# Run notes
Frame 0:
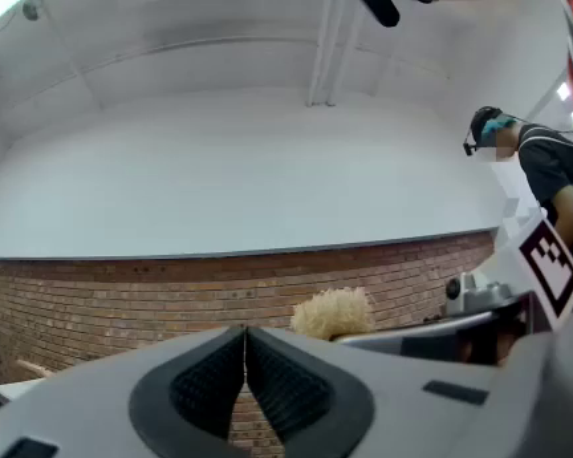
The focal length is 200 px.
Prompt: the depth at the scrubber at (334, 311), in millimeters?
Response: 122 mm

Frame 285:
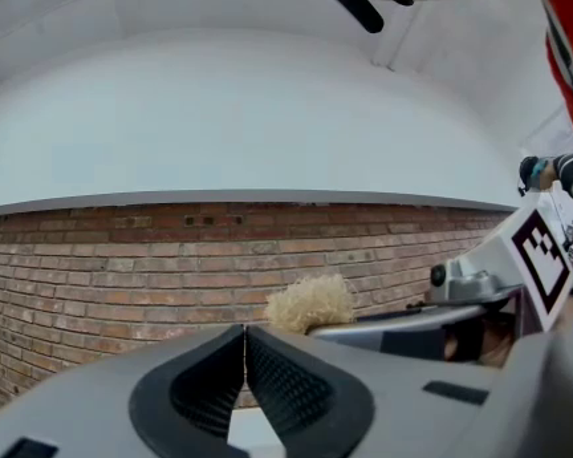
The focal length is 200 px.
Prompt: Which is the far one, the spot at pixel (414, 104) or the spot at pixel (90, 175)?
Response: the spot at pixel (414, 104)

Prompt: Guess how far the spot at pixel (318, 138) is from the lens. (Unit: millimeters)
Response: 881 mm

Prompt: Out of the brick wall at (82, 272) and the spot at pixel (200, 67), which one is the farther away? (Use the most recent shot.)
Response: the spot at pixel (200, 67)

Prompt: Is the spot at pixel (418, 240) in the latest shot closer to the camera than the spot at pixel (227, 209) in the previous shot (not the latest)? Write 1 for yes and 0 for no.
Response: 1

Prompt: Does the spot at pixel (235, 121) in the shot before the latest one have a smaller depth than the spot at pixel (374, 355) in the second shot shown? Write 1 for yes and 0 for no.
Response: 0

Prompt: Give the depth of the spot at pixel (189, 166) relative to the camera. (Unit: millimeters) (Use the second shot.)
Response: 654 mm

